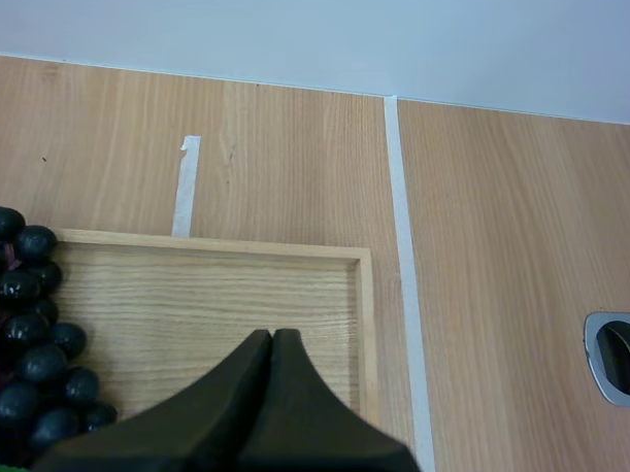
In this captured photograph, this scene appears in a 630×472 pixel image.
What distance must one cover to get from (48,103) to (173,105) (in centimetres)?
9.0

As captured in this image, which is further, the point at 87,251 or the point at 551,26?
the point at 551,26

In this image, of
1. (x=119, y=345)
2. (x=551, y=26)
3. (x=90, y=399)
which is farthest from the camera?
(x=551, y=26)

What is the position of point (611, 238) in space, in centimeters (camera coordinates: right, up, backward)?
(25.4, -0.2, -33.5)

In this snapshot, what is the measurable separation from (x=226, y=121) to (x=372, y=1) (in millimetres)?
139

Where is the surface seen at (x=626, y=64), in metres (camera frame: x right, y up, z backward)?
(0.254, 0.140, -0.320)

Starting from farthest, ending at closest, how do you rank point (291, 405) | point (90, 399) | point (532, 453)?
point (532, 453)
point (90, 399)
point (291, 405)

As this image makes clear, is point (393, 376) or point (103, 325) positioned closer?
point (103, 325)

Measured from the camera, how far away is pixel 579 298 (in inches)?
12.18

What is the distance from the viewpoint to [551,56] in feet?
1.022

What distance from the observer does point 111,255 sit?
258 millimetres

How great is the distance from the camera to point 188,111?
0.318 metres

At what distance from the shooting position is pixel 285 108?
0.332 m

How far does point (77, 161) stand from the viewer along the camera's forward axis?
0.946 ft

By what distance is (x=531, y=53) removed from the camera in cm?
30.8

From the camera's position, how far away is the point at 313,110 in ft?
1.102

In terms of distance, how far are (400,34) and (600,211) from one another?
23.2 cm

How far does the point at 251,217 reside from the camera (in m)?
0.293

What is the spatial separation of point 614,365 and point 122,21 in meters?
0.439

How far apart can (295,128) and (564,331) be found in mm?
262

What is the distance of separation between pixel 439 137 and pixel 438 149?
13mm

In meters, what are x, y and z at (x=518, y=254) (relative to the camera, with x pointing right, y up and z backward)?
(0.162, -0.014, -0.315)

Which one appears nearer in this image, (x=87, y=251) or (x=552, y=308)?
(x=87, y=251)
